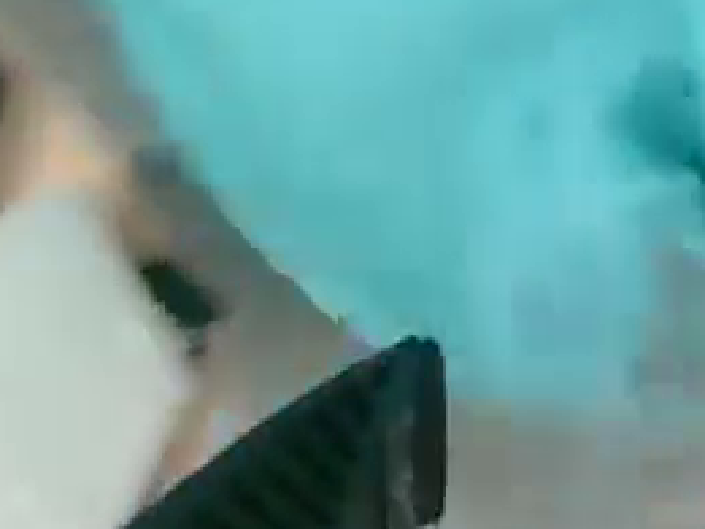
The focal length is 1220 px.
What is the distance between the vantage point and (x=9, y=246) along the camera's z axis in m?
0.171

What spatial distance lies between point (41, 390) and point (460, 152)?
68mm

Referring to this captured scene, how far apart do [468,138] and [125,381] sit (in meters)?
0.061

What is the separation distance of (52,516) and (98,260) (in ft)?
0.122

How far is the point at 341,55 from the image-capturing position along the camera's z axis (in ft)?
0.600

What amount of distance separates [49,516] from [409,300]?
0.065 m

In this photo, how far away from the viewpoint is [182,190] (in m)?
0.212

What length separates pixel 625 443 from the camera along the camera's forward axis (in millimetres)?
227

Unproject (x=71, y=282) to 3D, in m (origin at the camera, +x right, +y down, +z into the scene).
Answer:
(-0.039, 0.002, 0.177)

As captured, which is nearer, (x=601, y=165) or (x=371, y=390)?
(x=371, y=390)

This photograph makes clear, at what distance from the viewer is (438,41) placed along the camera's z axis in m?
0.180

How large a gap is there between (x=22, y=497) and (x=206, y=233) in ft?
0.217

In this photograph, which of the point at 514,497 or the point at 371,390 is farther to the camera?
the point at 514,497

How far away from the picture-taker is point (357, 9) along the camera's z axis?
17.9 centimetres

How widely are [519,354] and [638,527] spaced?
0.185ft

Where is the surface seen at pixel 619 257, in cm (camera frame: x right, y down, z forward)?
(4.3, -0.1, 19.4)

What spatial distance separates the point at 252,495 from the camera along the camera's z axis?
110mm

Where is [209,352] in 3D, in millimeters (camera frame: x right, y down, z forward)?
(-25, 15, 225)

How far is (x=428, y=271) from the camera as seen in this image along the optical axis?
197 millimetres

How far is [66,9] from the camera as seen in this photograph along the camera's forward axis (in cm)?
19.9
